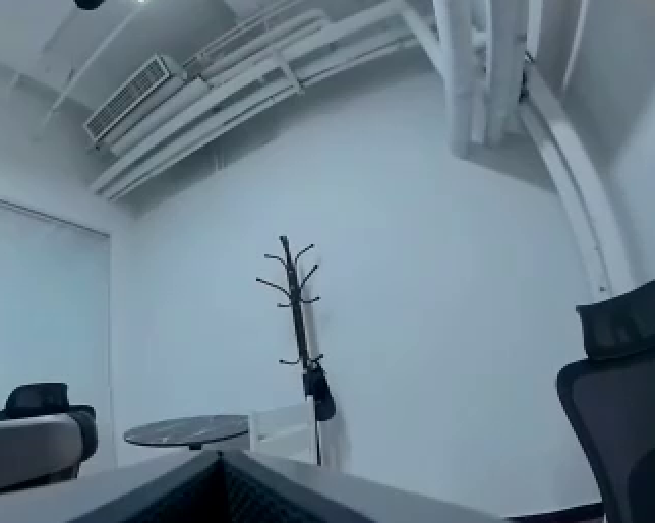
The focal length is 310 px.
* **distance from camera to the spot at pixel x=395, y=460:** 1.47 metres.
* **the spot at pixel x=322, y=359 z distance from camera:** 1.72 metres.
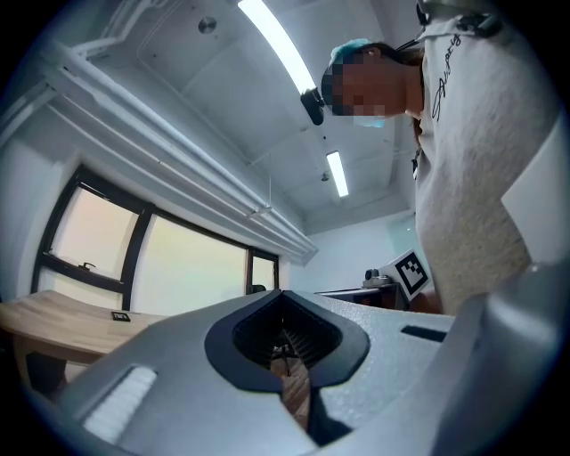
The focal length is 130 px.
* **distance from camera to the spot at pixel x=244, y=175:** 2.18 metres.
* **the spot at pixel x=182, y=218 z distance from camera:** 1.42 metres.
